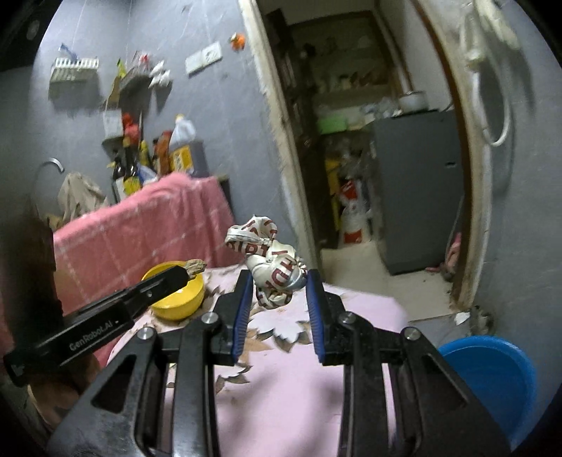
The camera sees the point at 315,173 at a depth of 57.4 inches.
The camera sees the point at 390,278 at a depth of 42.4 inches.
The camera sees the point at 181,294 at a depth of 16.8 inches.
The camera sees the point at 293,242 at a depth of 31.1 inches.
The camera sees the point at 428,157 at a depth of 32.1 inches.
The camera sees the point at 364,93 at a depth of 61.0 inches.
Relative to the camera, the point at 287,195 sits at a depth of 29.0 inches.
